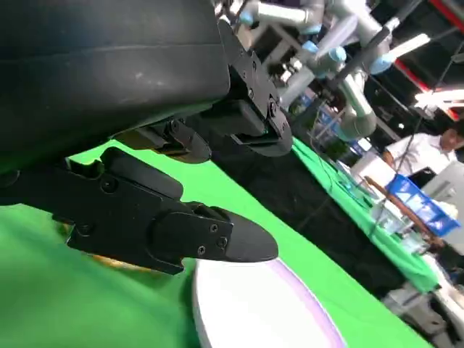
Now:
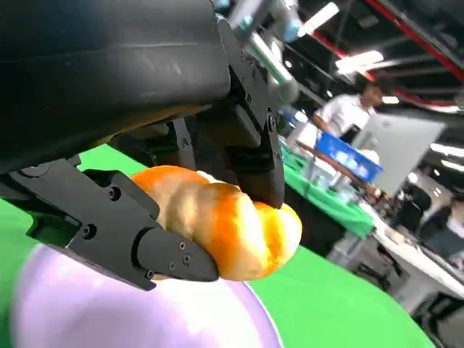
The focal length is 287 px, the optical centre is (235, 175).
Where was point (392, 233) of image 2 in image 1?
[457, 296]
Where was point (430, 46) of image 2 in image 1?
out of view
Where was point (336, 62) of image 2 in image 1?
[417, 95]
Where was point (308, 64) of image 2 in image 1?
[384, 93]
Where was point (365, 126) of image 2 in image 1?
[442, 172]
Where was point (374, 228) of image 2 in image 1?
[439, 286]
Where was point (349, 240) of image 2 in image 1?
[407, 291]
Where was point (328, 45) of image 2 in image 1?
[411, 76]
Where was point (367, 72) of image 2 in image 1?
[451, 109]
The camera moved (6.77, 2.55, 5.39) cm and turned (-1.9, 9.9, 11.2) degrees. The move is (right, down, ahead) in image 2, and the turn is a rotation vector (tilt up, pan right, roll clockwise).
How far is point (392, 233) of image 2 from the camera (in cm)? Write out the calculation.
Same point in image 1: (457, 296)
Lens distortion: small
Without the rotation = (457, 296) rotated by (1.9, -9.9, -11.2) degrees = (400, 237)
Disparity in x = 400 - 392 = 8 px, too small to triangulate
Depth ≈ 113.5 cm
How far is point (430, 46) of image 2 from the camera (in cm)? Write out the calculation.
Same point in image 1: out of view, so can't triangulate
Depth ≈ 385.3 cm
